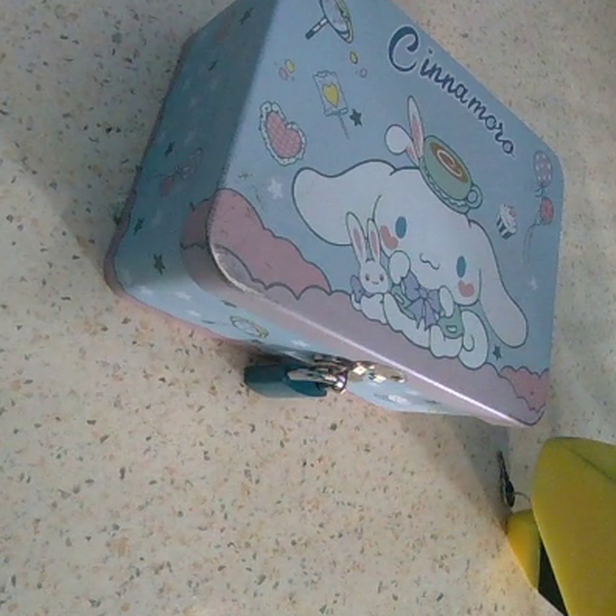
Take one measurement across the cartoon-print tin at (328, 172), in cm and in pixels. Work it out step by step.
Actual span ≈ 18.2 cm
Edges: (162, 111), (557, 256)
Span in the image = √((557 - 162)² + (256 - 111)²) = 421 px
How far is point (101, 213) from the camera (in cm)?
22.6
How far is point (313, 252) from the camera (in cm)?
18.4
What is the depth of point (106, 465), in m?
0.212
